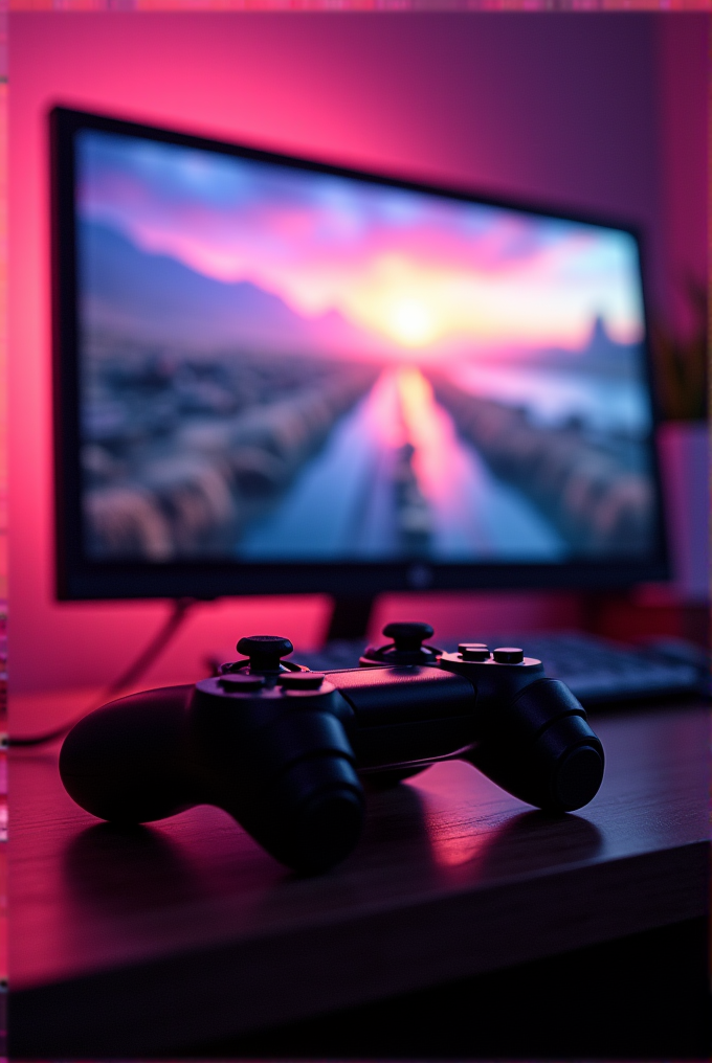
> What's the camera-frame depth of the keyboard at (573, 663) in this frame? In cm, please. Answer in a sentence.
The z-distance from the camera to the keyboard at (573, 663) is 68.2 cm.
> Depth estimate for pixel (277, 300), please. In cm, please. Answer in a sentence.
Measured from the camera, pixel (277, 300) is 74.6 cm away.
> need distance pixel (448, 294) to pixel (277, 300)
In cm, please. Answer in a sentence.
The straight-line distance between pixel (448, 294) and pixel (277, 300) is 12.3 cm.
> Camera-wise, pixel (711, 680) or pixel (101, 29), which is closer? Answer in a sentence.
Of pixel (711, 680) and pixel (101, 29), nearest the camera position is pixel (711, 680).
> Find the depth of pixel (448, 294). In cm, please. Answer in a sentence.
In camera coordinates, pixel (448, 294) has a depth of 80.9 cm.
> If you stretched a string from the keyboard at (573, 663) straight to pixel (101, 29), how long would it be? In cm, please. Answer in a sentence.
The straight-line distance between the keyboard at (573, 663) and pixel (101, 29) is 52.2 cm.
